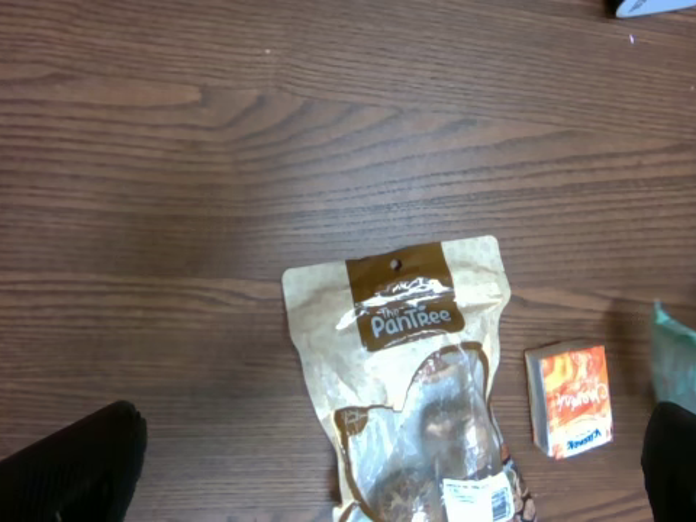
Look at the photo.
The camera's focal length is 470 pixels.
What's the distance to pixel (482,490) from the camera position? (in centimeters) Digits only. 30.9
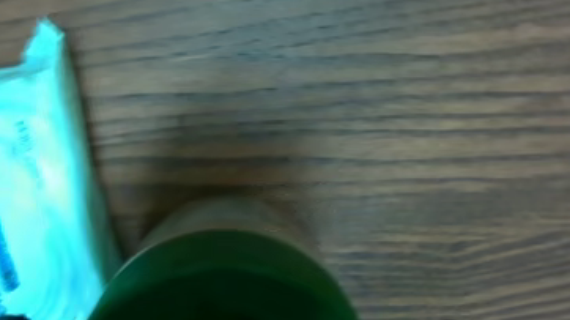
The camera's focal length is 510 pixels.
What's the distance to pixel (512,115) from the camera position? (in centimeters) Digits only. 18.5
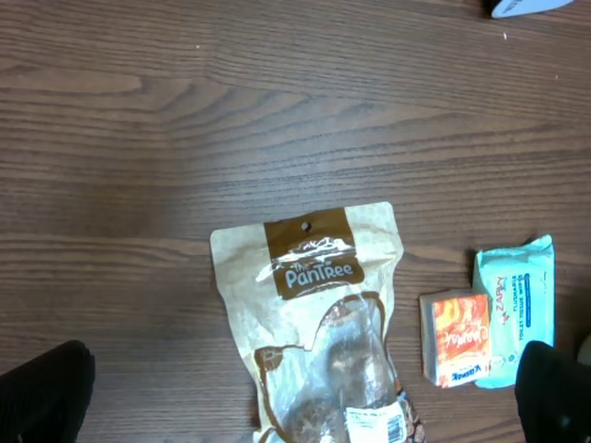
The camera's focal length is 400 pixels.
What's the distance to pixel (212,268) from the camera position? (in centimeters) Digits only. 31.7
